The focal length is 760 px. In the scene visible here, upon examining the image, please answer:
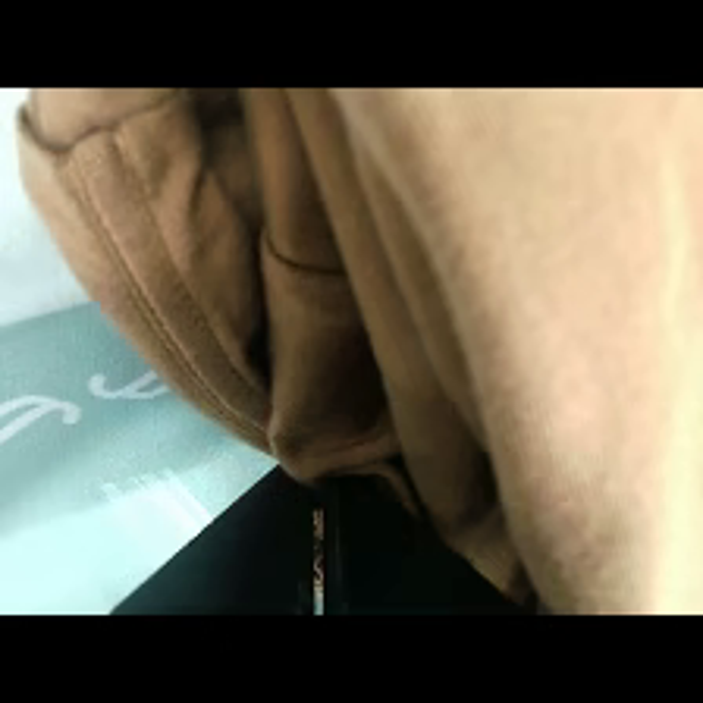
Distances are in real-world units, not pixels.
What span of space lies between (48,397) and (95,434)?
14 millimetres

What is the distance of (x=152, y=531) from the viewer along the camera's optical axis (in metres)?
0.163

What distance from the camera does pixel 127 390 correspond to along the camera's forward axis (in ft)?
0.460

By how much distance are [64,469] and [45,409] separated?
0.014 meters

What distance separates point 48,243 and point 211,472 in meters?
0.066

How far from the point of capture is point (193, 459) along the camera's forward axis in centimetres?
16.0

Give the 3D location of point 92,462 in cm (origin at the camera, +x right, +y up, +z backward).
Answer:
(-4.5, -1.9, -14.4)

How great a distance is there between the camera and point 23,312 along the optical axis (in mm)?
121

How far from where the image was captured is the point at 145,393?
0.143 m

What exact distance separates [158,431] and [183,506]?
0.92 inches

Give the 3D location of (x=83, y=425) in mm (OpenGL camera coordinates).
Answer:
(-45, -11, -138)

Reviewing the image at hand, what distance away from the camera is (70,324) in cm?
12.7

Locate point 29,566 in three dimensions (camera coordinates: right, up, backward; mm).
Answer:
(-58, -39, -146)

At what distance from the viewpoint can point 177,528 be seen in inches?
6.59

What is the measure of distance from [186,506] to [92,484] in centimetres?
2.6

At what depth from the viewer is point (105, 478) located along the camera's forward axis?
0.148 m

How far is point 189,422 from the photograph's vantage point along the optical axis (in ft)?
0.504

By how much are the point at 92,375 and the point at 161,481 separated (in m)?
0.033
